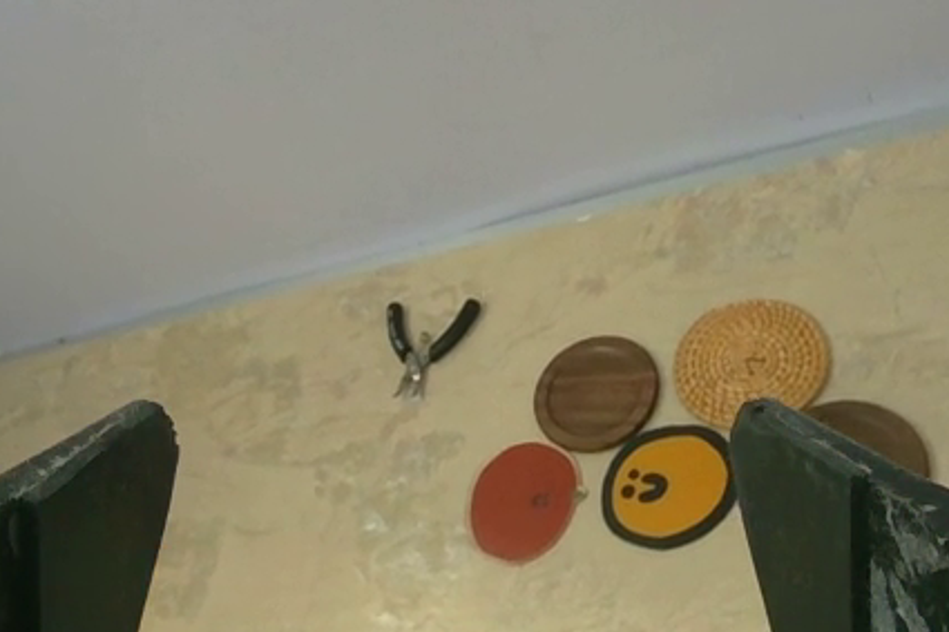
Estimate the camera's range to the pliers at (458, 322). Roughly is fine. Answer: Roughly 76 cm from the viewpoint.
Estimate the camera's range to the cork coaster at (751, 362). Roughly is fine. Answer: Roughly 63 cm from the viewpoint.
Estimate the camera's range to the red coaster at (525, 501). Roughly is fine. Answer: Roughly 65 cm from the viewpoint.
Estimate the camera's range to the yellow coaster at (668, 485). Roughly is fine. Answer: Roughly 61 cm from the viewpoint.
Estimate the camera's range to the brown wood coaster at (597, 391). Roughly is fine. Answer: Roughly 67 cm from the viewpoint.
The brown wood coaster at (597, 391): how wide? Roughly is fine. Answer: I'd estimate 9 cm.
